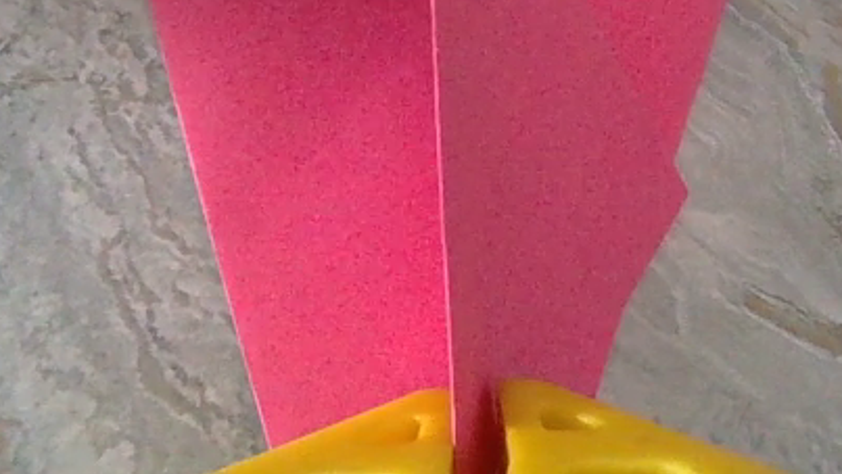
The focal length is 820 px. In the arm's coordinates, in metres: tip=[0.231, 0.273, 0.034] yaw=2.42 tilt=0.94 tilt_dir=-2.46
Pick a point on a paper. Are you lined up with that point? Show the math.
Paper: pixel (531, 30)
Going straight down, the gripper lands at: (482, 424)
Gap right in the picture ~ 0.008 m
Gap up in the picture ~ 0.054 m
Picture right, in the arm's axes = (cos(yaw), sin(yaw)) = (cos(2.42), sin(2.42)) = (-0.751, 0.661)
Picture up, in the arm's axes = (-sin(yaw), cos(yaw)) = (-0.661, -0.751)
Move = gap right * picture right + gap up * picture up = 0.008 * (-0.751, 0.661) + 0.054 * (-0.661, -0.751) = (-0.042, -0.035) m
Target = tip + move = (0.231, 0.273) + (-0.042, -0.035) = (0.189, 0.238) m
Distance to move = sqrt((-0.042)**2 + (-0.035)**2) = 0.055 m
Lined up (within 0.02 m)? 0.055 >= 0.02, so no
